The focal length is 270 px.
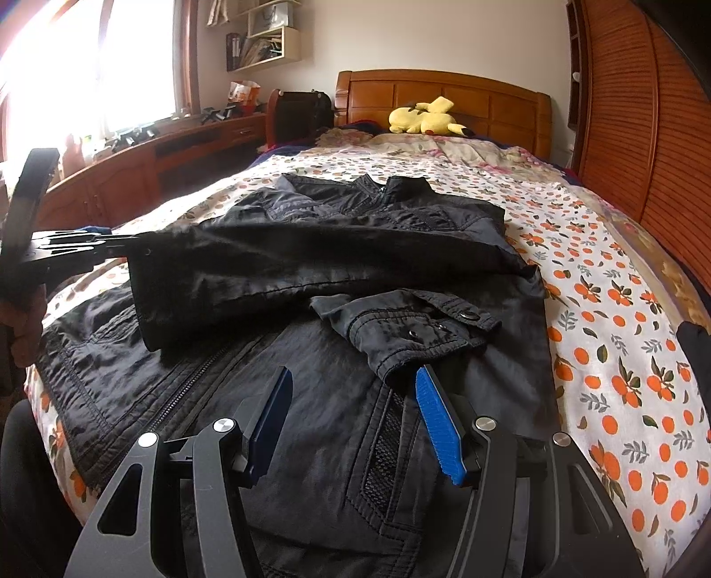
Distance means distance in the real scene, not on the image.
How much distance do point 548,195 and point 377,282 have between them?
2.423 ft

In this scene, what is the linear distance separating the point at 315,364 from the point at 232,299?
97 mm

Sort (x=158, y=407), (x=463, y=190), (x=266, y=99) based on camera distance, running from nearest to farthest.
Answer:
(x=158, y=407)
(x=463, y=190)
(x=266, y=99)

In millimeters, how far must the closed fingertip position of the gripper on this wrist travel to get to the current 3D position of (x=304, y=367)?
61

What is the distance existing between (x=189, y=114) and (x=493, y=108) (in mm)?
2069

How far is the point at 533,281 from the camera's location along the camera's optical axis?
0.863 ft

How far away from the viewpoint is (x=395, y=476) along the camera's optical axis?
11.4 cm

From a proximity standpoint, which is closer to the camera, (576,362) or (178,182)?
(576,362)

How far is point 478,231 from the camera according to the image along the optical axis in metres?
0.342

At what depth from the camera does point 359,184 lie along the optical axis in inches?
22.67

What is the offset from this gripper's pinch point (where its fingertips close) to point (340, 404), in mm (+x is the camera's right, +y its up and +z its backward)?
(-10, -22, -21)

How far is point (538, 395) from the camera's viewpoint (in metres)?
0.151

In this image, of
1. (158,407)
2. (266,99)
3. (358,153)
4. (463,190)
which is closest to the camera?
(158,407)

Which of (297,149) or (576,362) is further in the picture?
(297,149)

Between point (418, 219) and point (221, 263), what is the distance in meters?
0.281

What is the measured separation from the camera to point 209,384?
17.2 cm

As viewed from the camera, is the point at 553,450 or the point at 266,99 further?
the point at 266,99

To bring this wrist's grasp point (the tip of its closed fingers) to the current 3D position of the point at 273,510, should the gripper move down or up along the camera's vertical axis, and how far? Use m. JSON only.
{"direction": "down", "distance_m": 0.063}

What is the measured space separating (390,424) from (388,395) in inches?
0.83

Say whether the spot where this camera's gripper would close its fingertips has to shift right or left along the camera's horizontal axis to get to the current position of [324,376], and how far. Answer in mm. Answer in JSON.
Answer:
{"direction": "left", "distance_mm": 21}

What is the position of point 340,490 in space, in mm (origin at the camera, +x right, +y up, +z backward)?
(-7, -90, -108)

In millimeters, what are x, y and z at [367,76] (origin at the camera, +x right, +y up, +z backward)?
(84, 1569, -1411)

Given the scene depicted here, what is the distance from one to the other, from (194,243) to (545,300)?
15.10 inches

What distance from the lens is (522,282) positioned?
0.879ft

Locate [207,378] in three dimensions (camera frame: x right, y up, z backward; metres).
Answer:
(-0.111, -0.057, -0.178)

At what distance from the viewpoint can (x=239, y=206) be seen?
18.27 inches

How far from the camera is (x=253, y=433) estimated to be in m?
0.073
